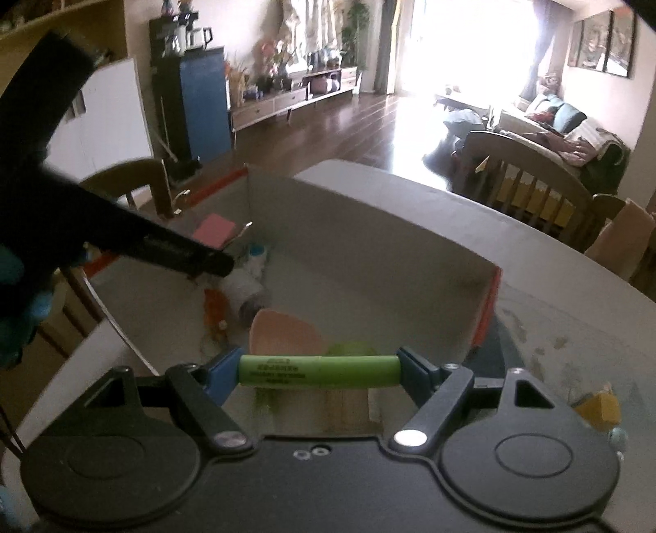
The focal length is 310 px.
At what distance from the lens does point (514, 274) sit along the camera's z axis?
0.362m

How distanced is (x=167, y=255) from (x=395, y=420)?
0.213 meters

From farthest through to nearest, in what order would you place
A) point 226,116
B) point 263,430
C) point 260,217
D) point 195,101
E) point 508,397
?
point 226,116 → point 195,101 → point 260,217 → point 263,430 → point 508,397

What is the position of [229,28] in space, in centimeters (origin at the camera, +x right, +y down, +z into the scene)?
(-80.9, -222.7, 190.8)

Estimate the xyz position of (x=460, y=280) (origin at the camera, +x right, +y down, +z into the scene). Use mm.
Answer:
(120, 0, 244)

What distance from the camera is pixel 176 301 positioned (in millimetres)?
308

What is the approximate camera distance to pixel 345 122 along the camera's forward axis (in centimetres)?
292.1

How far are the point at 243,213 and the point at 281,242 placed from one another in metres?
0.057

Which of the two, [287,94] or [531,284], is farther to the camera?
[287,94]

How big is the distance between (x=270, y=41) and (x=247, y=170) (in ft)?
10.094

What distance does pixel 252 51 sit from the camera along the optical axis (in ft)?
7.473

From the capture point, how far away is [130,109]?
4.303 ft

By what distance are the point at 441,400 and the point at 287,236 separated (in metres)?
0.291

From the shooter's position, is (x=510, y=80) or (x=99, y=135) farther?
(x=510, y=80)

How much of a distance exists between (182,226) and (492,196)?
1.726m

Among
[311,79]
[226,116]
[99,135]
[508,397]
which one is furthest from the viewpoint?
[311,79]

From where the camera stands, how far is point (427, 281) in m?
0.267

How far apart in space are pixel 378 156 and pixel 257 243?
227.2 cm

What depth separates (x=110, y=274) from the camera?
218 millimetres

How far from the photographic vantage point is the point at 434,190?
496mm

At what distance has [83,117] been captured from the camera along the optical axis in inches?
42.29

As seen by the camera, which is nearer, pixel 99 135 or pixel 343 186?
pixel 343 186

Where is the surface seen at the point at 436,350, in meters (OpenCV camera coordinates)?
(0.113, 0.069, 0.280)
